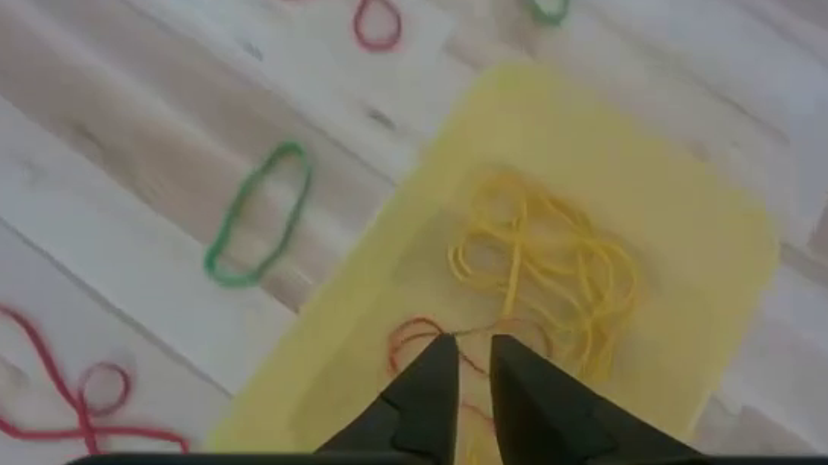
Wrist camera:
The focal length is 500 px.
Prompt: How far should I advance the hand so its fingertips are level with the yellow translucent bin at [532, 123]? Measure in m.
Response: approx. 0.17m

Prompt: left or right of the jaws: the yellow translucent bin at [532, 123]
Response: right

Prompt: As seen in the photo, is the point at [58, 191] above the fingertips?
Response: yes

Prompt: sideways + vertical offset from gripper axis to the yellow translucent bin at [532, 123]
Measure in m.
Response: right 0.04m, then up 0.04m

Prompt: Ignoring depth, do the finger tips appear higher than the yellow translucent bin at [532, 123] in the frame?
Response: no

